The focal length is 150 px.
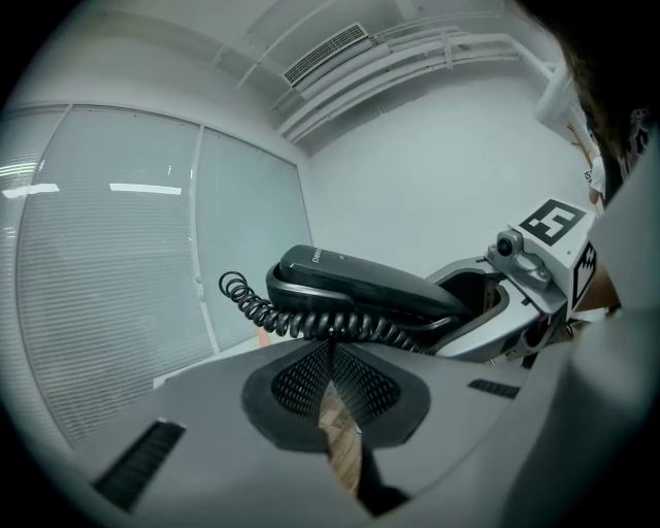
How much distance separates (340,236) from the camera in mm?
1548

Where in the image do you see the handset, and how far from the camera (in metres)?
(361, 285), 0.104 metres

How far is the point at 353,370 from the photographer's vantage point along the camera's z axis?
0.257 ft

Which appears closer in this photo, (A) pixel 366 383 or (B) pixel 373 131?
(A) pixel 366 383

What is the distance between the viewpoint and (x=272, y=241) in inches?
47.40

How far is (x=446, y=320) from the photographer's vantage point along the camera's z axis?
0.11m

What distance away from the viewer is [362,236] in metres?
1.43

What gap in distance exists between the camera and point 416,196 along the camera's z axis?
1191mm

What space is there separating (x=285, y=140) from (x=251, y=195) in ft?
3.37

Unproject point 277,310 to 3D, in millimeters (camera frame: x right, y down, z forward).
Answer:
(-36, 34, 103)

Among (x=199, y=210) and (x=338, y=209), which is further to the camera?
(x=338, y=209)

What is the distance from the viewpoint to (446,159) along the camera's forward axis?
1.04 m

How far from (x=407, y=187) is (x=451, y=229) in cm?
52.4

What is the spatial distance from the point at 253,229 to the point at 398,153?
1.50 m

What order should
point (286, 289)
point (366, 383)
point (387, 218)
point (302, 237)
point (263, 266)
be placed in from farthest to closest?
point (302, 237) → point (387, 218) → point (263, 266) → point (286, 289) → point (366, 383)

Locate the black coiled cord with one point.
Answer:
(308,322)

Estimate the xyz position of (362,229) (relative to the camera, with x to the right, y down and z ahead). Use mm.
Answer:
(308, -313, 1435)

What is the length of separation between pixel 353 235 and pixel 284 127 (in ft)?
4.91

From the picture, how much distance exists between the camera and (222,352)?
0.71m
